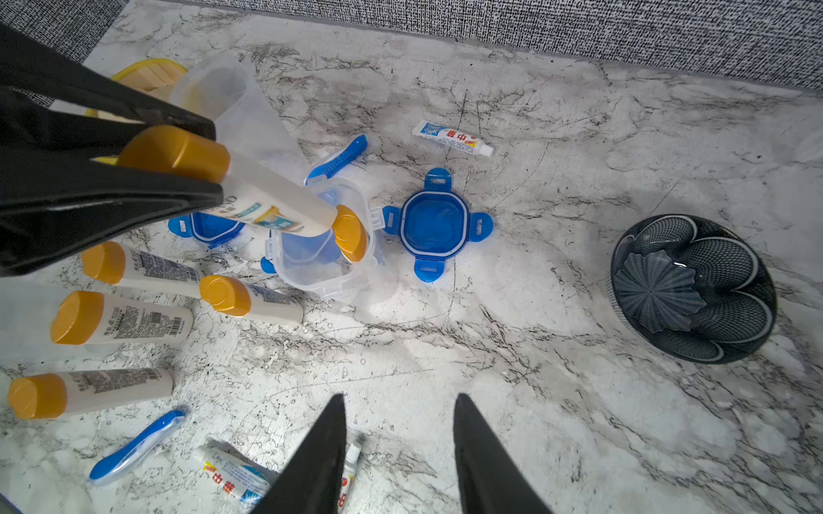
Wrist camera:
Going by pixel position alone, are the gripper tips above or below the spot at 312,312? below
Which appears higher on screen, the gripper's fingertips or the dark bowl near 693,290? the dark bowl near 693,290
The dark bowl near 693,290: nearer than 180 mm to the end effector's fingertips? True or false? false
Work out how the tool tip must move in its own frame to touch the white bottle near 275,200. 64 mm left, then 44 mm up, then 76 mm forward
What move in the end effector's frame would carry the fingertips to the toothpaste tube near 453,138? 64 mm right, then 42 mm up, then 328 mm forward
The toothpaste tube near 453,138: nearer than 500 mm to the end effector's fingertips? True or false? true
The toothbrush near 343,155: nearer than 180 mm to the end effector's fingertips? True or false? false
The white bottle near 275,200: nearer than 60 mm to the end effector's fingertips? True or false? false
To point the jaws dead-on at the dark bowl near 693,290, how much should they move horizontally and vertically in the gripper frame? 275 mm right, then 66 mm down
